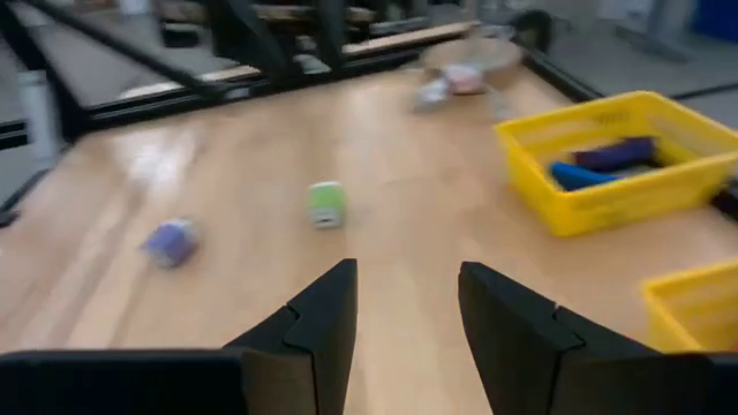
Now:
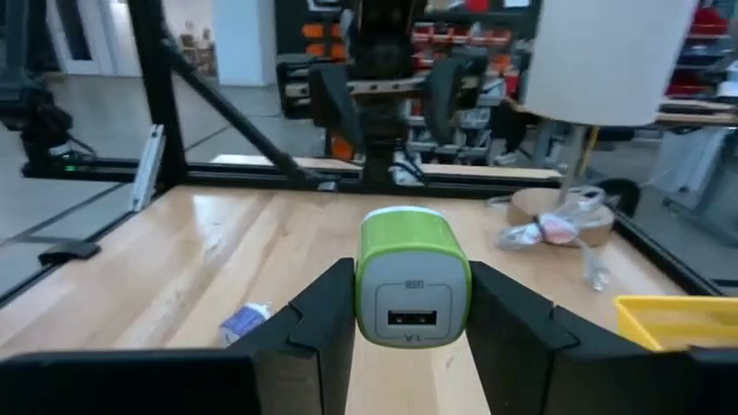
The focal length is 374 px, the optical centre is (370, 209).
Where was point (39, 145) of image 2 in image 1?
out of view
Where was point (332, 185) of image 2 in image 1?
[244, 91]
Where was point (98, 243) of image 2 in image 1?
[16, 209]
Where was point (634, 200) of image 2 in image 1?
[546, 30]
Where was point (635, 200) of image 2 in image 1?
[547, 30]
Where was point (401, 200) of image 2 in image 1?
[317, 89]
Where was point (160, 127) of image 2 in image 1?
[43, 73]
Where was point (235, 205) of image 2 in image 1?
[151, 136]
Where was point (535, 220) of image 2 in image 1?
[441, 75]
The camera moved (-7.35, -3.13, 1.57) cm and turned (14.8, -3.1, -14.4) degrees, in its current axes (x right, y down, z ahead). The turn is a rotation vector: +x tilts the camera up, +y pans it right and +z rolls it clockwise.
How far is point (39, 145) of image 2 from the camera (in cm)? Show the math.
Same point in image 1: out of view, so can't triangulate
Estimated depth ≈ 65.0 cm
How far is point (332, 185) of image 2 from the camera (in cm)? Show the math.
Same point in image 1: (244, 91)
Lens distortion: small
Corrected for the turn = (244, 91) rotated by (-14.8, 3.1, 14.4) degrees = (291, 168)
Parallax in x = 291 - 332 = -41 px
Pixels from centre = 291 - 370 = -79 px
Depth = (focal length × move right - pixels from centre × move ahead) / parallax = (374 × (-7.35) - (-79) × 1.57) / (-41) = (-2748.9 - (-124.03)) / (-41) = -2624.87 / (-41) = 64.0 cm
